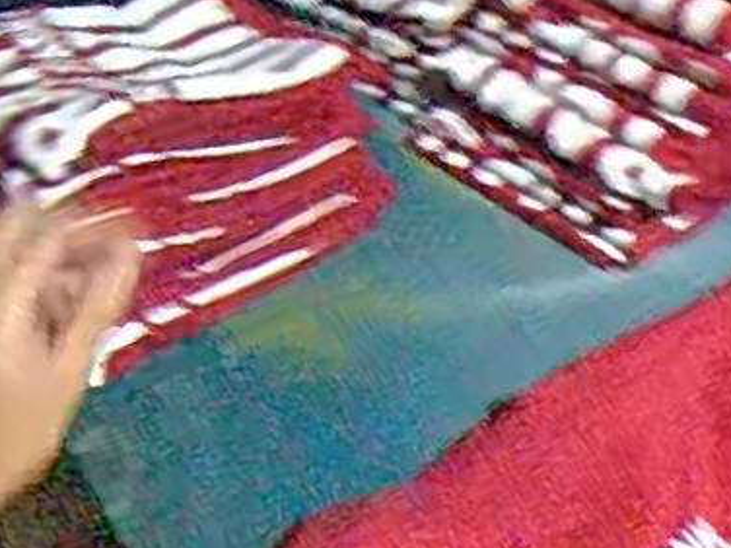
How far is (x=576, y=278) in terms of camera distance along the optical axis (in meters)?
0.840

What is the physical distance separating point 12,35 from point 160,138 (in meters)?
0.164

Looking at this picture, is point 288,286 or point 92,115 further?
point 288,286

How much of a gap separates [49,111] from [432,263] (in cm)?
29.6

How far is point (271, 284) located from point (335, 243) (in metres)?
0.056

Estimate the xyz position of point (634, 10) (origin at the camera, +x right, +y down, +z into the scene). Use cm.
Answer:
(17.3, -16.9, 73.0)

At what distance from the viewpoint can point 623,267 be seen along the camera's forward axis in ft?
2.737

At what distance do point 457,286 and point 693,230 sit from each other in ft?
0.586

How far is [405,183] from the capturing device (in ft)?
2.719

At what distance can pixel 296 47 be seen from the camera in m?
0.749

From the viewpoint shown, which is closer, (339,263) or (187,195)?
(187,195)

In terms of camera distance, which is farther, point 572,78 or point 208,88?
point 572,78

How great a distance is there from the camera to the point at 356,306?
82.0 centimetres

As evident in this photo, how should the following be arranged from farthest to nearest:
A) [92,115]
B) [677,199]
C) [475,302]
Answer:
[475,302] > [677,199] > [92,115]

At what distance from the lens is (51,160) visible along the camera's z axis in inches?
25.56

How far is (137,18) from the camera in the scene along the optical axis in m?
0.848

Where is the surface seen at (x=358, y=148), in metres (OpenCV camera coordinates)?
(-0.005, -0.088, 0.797)

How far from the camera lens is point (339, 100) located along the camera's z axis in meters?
0.771

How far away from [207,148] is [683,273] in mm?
368

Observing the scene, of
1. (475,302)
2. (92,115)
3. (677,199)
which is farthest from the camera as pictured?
(475,302)

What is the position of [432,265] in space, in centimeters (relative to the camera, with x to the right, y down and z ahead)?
(4.9, -0.6, 84.0)

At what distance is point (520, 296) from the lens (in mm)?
851

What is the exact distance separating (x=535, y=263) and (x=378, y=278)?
0.120m
